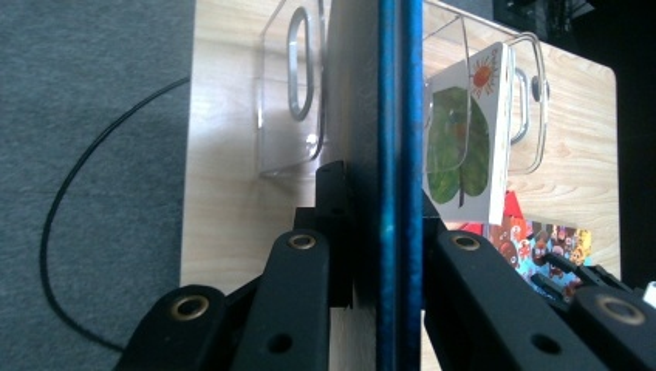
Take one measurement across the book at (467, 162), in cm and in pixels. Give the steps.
Actual size ≈ 17.0 cm
Endpoints: (465, 222), (471, 57)
Size in pixels = √((471 - 465)² + (222 - 57)²) = 165 px
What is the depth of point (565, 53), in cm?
60.9
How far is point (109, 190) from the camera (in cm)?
81.9
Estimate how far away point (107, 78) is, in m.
0.827
